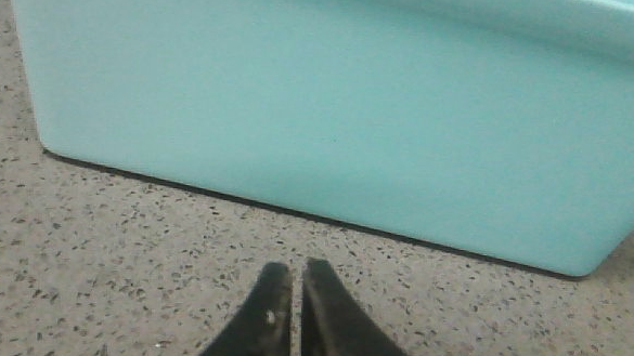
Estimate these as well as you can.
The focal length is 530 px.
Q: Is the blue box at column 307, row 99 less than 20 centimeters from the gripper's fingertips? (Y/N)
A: Y.
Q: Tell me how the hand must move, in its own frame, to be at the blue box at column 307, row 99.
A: Right 0.5 centimeters; up 3.4 centimeters; forward 7.3 centimeters.
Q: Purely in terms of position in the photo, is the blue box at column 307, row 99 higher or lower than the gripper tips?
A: Higher.
